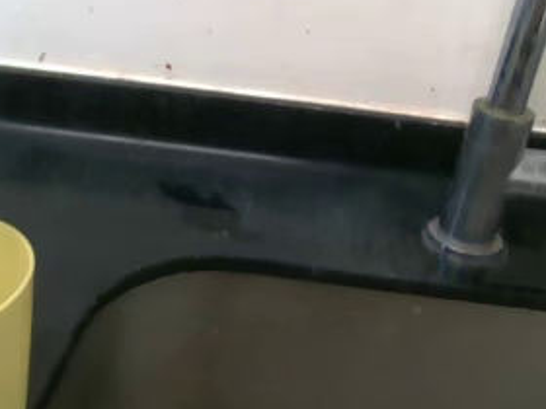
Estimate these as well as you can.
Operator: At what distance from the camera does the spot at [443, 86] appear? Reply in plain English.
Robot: Depth: 48.9 centimetres.
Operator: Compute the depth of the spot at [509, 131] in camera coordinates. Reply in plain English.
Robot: 38.2 centimetres.
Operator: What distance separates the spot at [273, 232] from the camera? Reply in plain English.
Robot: Around 41.6 centimetres.
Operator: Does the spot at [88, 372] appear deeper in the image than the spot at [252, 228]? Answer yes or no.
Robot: No
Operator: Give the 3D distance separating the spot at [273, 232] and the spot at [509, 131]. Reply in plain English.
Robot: Roughly 15.6 centimetres.
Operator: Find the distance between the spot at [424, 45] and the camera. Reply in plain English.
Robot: I'd estimate 47.5 centimetres.
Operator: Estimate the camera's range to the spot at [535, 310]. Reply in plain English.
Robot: Depth: 39.5 centimetres.
